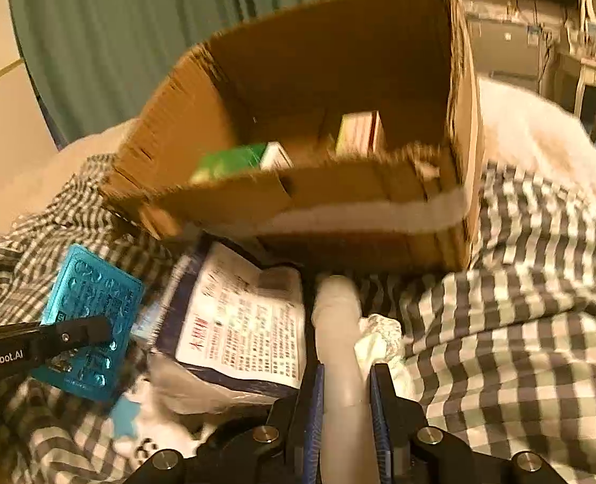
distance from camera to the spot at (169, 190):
183 mm
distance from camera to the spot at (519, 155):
253 mm
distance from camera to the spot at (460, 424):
121 mm
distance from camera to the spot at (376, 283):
218 mm
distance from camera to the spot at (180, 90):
308 mm
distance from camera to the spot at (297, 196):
166 mm
